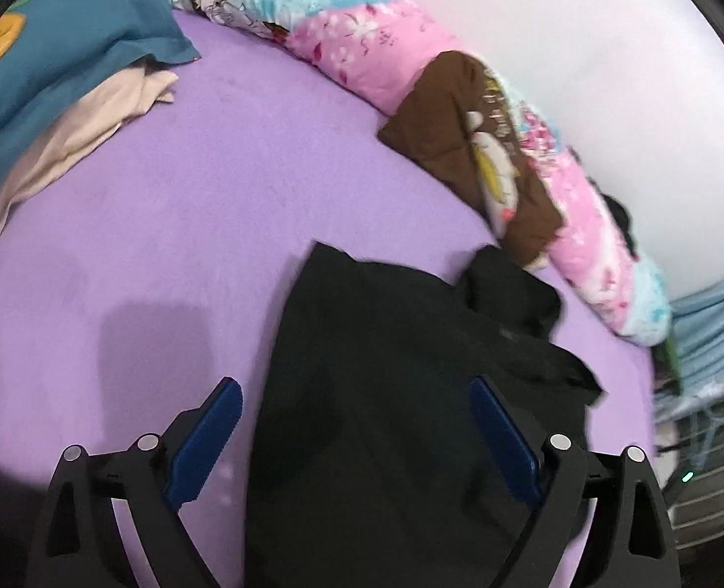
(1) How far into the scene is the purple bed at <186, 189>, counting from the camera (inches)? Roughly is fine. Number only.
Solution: 10
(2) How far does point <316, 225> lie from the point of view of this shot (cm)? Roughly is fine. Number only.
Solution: 31
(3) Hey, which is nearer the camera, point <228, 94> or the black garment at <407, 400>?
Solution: black garment at <407, 400>
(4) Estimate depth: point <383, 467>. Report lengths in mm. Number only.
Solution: 194
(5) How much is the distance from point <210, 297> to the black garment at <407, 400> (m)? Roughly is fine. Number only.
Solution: 0.18
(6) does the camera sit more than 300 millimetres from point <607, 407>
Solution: Yes
